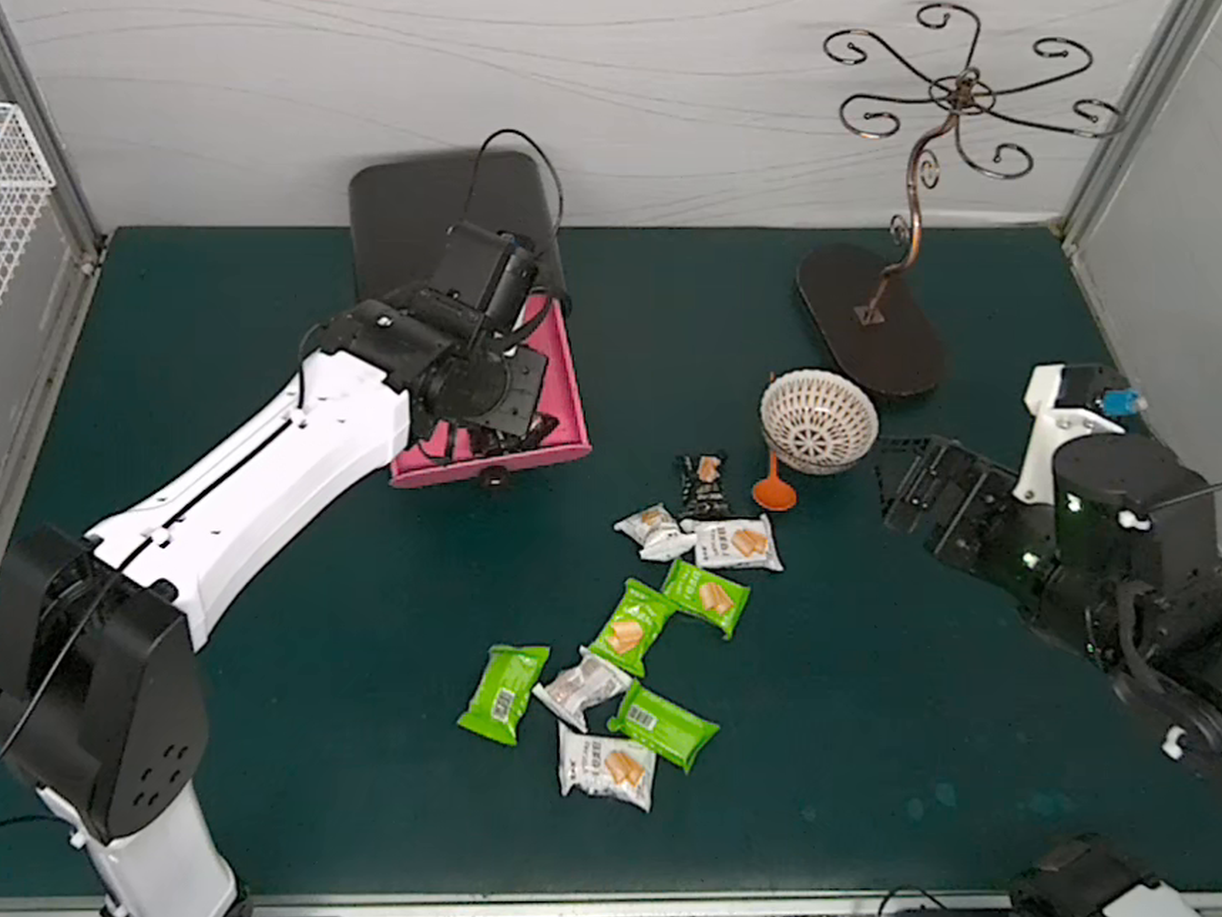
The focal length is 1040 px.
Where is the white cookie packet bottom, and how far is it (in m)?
(604, 766), 0.827 m
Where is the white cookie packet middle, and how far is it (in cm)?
(591, 682), 87.6 cm
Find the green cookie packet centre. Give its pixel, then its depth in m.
(627, 637), 0.911 m
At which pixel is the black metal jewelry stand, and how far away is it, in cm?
(890, 352), 111.0 cm
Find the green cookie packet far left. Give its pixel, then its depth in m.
(496, 706), 0.856 m
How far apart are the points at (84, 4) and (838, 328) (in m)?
0.850
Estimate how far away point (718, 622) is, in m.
0.922
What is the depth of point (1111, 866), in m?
0.675
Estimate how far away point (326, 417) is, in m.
0.557
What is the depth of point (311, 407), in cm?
56.3
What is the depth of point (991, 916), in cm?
77.4
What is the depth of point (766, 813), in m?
0.827
